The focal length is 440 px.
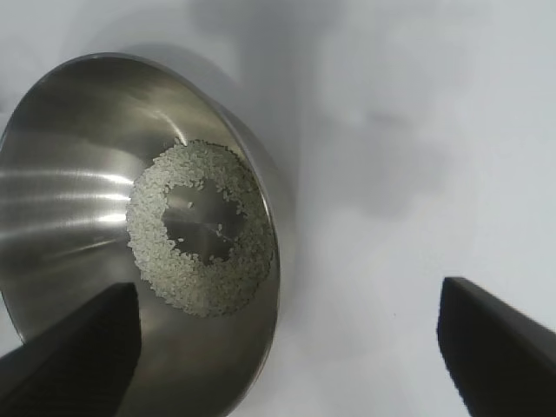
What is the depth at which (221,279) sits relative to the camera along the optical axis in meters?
0.294

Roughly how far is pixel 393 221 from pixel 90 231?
0.645 feet

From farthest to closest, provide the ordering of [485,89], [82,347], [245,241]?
[245,241] → [485,89] → [82,347]

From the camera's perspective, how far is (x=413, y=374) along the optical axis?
254 millimetres

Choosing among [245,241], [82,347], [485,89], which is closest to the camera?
[82,347]

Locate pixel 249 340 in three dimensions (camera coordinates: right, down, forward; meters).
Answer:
(-0.018, 0.085, 0.266)

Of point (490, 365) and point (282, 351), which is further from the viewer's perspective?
point (282, 351)

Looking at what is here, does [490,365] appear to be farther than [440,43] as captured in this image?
No

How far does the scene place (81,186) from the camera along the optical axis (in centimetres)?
29.1

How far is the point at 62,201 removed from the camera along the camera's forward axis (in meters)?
0.283

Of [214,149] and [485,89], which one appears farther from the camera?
[214,149]

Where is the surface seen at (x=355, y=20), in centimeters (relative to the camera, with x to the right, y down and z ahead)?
(4.3, -10.3, 26.0)

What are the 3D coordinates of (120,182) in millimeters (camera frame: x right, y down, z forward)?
(-110, -11, 308)

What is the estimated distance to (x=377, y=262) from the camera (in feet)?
0.850

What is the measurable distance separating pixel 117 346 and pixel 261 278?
18.0 cm

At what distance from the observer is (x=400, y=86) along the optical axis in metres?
0.251

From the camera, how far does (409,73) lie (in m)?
0.249

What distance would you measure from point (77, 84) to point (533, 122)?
238 millimetres

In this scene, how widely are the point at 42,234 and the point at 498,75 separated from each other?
27.5cm

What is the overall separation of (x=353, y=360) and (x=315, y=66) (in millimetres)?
177

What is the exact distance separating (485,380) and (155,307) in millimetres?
244

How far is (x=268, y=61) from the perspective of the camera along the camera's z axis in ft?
0.920

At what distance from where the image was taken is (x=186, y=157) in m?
0.301
